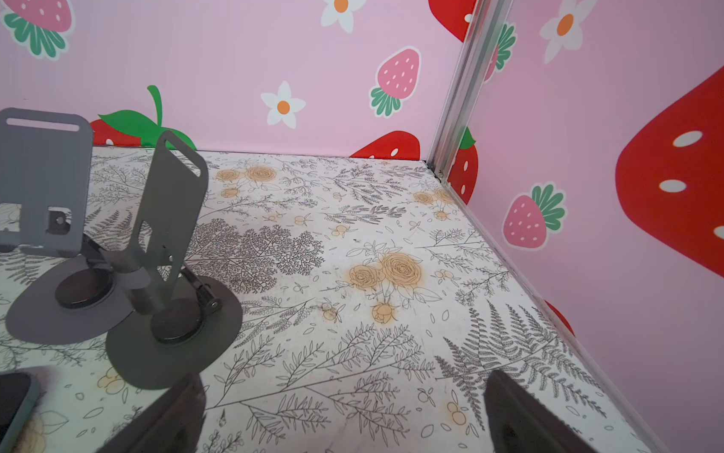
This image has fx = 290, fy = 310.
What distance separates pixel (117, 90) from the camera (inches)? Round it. 14 inches
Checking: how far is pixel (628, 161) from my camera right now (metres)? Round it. 0.27 metres
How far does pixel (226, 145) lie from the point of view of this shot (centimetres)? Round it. 44 centimetres
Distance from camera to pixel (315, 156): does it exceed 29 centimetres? Yes
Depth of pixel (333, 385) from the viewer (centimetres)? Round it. 19 centimetres
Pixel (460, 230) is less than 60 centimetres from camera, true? Yes
